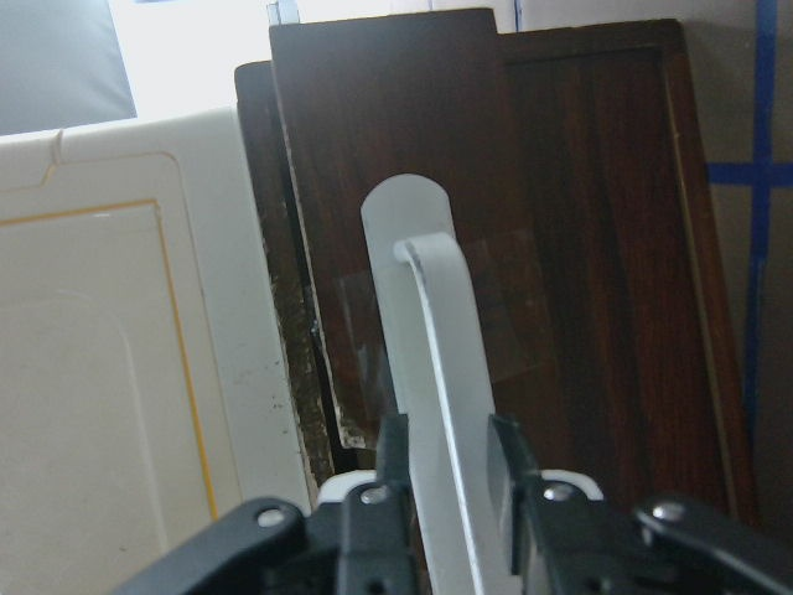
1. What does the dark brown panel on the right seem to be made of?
Wood, or something wood-like.
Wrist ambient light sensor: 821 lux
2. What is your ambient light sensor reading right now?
My wrist ambient light sensor reads 821 lux.
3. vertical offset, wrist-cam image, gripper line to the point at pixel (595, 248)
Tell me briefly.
Around 3.8 centimeters up, I think.
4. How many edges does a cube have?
A cube has 12 edges.
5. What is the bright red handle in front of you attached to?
The handle is white, not red; it's on a dark brown board.
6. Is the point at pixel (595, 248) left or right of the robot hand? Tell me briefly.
Right, as far as I can tell.
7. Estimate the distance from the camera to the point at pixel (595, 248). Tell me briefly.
It's about 26.2 centimeters away.
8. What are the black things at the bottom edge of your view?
Your gripper's fingers.
